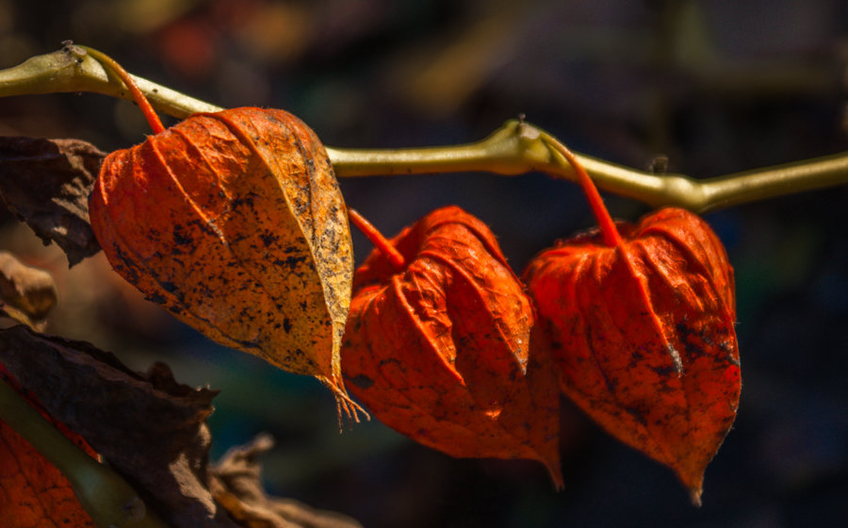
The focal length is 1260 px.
The red husk with dark spots at (645, 332) is how far from the camera in meters? -> 0.199
I need to know if the spot at pixel (451, 243) is closer than 0.1 meters to the camera. (Y/N) -> N
Distance of the orange physalis lantern at (236, 234) from the lens in meters? -> 0.184
Give me the range from the camera to the spot at pixel (73, 395). Give it in meters. -> 0.200
Give me the direct distance from the spot at pixel (438, 435) to the orange physalis lantern at (236, 234). Give it in meters. -> 0.049
Kindly provide the distance between the red husk with dark spots at (645, 332) and the spot at pixel (630, 424). Give it in meters. -> 0.019
Need depth of the spot at pixel (438, 435) from the camera. Give it in meters. -> 0.206
Where along the depth axis is the spot at pixel (630, 424), counting from the camera in meters? -> 0.208
